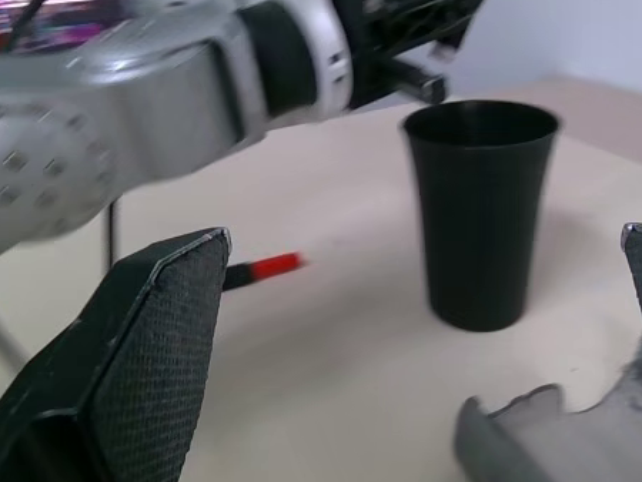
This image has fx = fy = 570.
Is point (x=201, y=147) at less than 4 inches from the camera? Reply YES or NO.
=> NO.
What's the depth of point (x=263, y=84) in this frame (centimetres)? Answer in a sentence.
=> From where the picture was taken, point (x=263, y=84) is about 21.9 centimetres away.
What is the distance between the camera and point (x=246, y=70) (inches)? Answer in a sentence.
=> The camera is separated from point (x=246, y=70) by 8.3 inches.
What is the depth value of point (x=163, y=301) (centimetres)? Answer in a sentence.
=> From the lens, point (x=163, y=301) is about 7.5 centimetres away.
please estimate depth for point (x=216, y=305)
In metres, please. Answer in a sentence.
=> Point (x=216, y=305) lies at roughly 0.097 metres from the camera.
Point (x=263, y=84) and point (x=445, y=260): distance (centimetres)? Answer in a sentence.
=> A string stretched from point (x=263, y=84) to point (x=445, y=260) would measure 13.4 centimetres.
